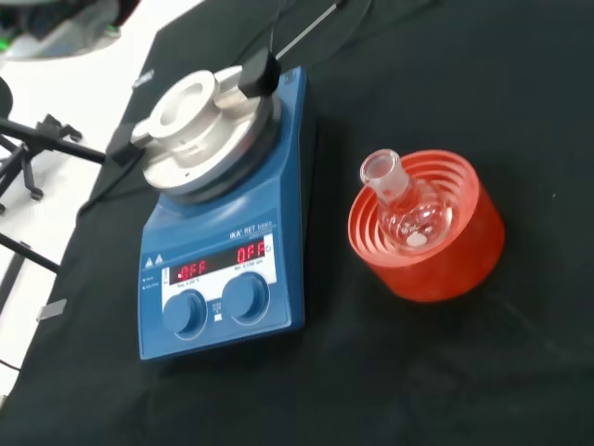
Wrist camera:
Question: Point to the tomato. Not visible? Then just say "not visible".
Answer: not visible

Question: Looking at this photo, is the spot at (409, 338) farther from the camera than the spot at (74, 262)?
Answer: No

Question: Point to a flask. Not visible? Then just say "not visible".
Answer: (406, 206)

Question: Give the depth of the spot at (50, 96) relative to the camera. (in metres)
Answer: Looks like 3.07 m.

